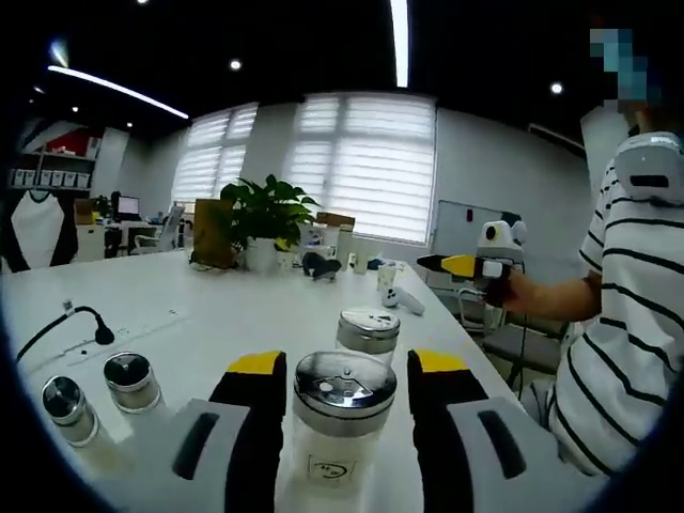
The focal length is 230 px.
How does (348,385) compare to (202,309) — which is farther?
(202,309)

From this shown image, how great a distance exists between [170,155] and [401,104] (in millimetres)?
4063

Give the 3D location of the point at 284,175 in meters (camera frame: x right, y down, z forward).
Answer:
(-0.761, -0.923, 2.473)

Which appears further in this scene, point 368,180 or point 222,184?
point 222,184

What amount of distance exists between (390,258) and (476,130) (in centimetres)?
179.9

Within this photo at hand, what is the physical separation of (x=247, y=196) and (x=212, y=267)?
293 mm

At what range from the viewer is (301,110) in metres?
2.390

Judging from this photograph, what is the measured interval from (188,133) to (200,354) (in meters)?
4.391

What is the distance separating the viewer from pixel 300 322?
0.431 m

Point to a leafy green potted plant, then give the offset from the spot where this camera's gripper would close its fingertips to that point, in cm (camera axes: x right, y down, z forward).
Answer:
(262, 214), offset (-29.8, -18.8, 60.7)

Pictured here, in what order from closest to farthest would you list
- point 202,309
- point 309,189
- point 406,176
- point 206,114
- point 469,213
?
point 202,309 → point 469,213 → point 406,176 → point 309,189 → point 206,114

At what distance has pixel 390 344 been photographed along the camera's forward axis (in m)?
0.174

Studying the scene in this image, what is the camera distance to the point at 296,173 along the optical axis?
8.045ft

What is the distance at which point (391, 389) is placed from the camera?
0.308 feet

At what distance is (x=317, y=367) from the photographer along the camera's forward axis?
10.7 cm

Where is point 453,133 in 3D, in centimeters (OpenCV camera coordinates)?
(116.6, -134.6, 204.7)

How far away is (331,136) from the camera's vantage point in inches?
92.62

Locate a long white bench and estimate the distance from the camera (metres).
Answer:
(214, 321), 0.348 metres

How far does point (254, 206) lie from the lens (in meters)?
0.706
